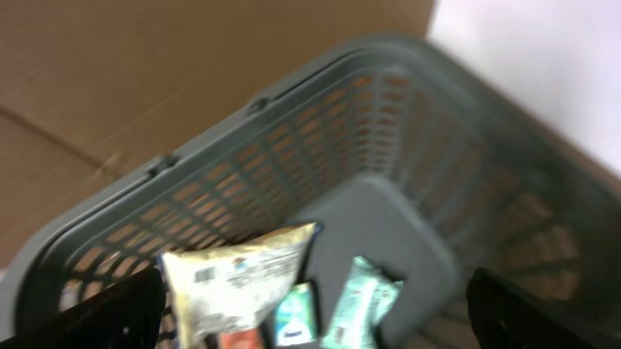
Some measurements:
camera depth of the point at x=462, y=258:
17in
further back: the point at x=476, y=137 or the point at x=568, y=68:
The point at x=568, y=68
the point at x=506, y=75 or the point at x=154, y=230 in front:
The point at x=154, y=230
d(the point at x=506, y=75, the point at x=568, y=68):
4in
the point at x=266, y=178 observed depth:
15in
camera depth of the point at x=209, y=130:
12in
